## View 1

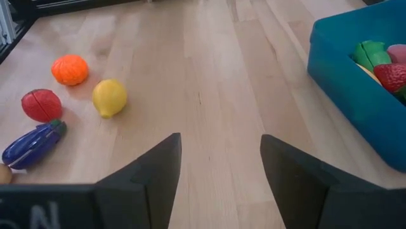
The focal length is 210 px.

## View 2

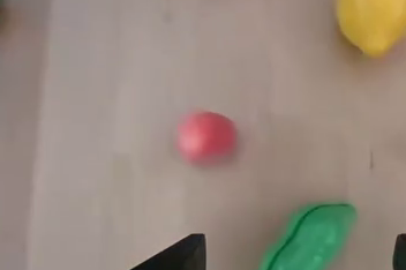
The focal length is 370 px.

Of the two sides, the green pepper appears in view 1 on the right.
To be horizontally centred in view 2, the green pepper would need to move left.
